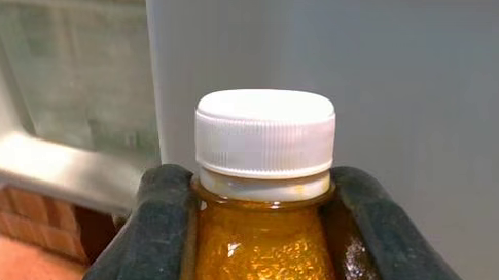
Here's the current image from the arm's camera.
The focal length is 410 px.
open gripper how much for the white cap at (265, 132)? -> 2.6 cm
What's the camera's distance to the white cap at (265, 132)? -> 7.1 cm
